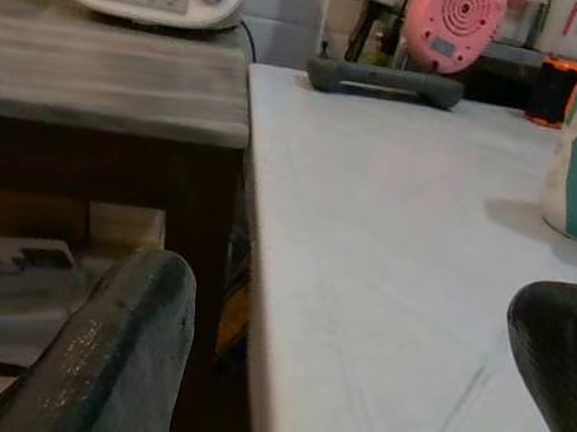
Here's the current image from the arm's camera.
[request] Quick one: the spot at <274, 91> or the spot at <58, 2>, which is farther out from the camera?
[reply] The spot at <58, 2>
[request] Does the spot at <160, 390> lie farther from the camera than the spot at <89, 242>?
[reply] No
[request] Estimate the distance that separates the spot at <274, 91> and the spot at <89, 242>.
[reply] 568 mm
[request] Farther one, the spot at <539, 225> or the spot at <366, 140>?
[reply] The spot at <366, 140>
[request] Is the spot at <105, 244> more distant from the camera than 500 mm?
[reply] Yes
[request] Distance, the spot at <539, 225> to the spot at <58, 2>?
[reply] 787 mm
